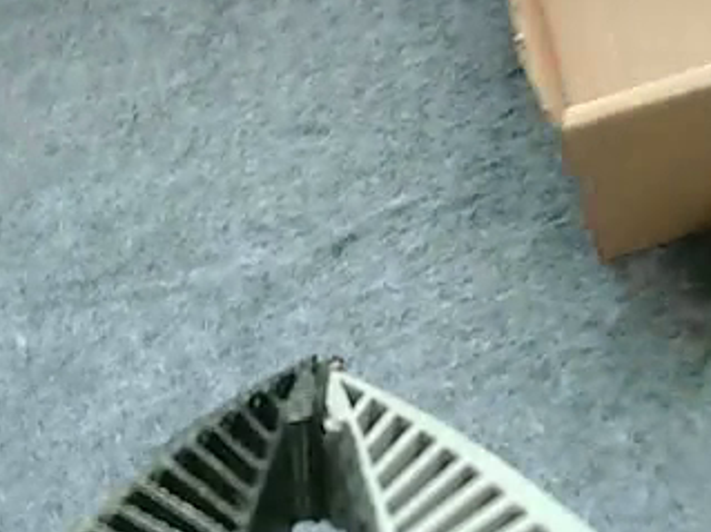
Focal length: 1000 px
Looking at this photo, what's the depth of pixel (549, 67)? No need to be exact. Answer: In camera coordinates, pixel (549, 67) has a depth of 20 cm.
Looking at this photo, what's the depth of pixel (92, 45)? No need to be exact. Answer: In camera coordinates, pixel (92, 45) has a depth of 30 cm.
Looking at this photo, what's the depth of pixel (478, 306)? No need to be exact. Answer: In camera coordinates, pixel (478, 306) has a depth of 21 cm.
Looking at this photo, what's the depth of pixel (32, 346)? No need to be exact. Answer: In camera coordinates, pixel (32, 346) has a depth of 26 cm.
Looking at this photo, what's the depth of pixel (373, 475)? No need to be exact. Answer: In camera coordinates, pixel (373, 475) has a depth of 11 cm.
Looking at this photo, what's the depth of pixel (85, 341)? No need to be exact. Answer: In camera coordinates, pixel (85, 341) has a depth of 25 cm.
